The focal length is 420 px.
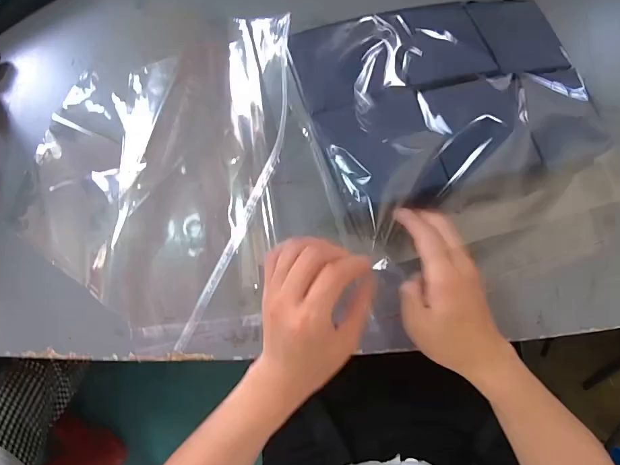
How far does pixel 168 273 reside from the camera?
1.305 ft

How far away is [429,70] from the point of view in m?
0.343

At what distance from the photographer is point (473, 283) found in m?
0.304

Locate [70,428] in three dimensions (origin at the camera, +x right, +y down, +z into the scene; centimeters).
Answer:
(-62.7, 47.5, 85.3)

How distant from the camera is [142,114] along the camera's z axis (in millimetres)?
437

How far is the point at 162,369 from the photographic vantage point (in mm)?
1061

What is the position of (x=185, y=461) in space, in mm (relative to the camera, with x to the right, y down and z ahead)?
(-111, 191, 307)

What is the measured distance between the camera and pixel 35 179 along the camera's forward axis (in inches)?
17.48

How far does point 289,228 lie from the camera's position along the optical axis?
0.403 m

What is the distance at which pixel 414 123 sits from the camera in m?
0.333

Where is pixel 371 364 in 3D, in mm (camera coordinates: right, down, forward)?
(61, 131, 399)

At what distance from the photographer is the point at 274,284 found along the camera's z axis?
298mm
